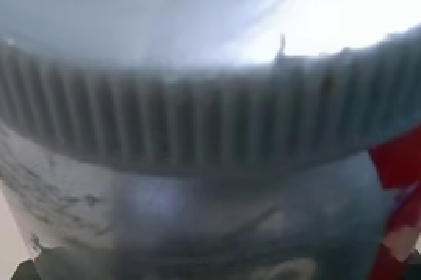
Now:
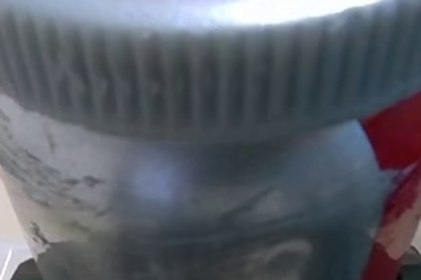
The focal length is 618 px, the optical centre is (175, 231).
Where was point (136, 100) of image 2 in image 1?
moved
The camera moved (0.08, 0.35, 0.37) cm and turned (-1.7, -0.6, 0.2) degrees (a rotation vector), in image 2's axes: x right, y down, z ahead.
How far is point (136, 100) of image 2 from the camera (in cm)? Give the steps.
Same point in image 1: it moved, so can't triangulate
Depth ≈ 6.0 cm
